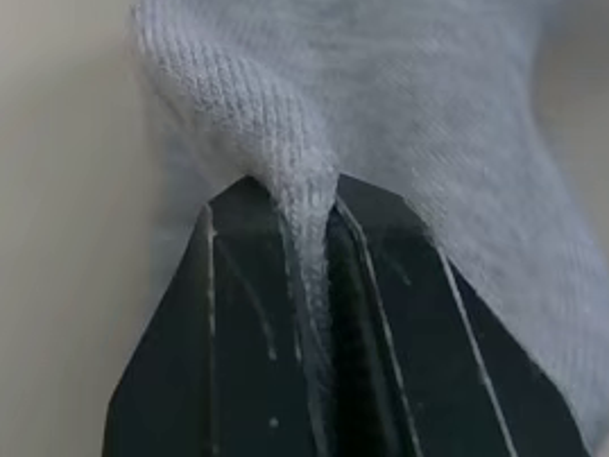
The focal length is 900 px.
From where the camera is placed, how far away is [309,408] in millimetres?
64

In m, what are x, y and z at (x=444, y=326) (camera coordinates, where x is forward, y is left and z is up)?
(0.071, -0.010, -0.007)

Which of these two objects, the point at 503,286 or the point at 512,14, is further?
the point at 512,14

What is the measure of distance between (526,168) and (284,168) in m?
0.05

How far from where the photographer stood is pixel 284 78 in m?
0.12

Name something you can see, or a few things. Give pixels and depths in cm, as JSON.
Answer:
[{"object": "cloth", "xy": [374, 19], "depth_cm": 12.7}]

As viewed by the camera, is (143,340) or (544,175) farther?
(544,175)

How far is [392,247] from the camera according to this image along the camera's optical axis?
3.05 inches

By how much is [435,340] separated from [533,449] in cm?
1.0

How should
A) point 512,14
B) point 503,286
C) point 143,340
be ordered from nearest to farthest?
point 143,340
point 503,286
point 512,14

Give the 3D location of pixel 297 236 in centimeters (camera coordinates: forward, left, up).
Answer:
(8.2, 0.1, -0.1)

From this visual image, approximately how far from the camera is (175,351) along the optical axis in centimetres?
6.8

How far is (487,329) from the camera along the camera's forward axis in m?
0.07

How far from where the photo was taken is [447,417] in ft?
0.21

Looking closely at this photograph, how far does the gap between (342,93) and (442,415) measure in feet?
0.20

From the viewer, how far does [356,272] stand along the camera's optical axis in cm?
7.5

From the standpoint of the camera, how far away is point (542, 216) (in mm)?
129
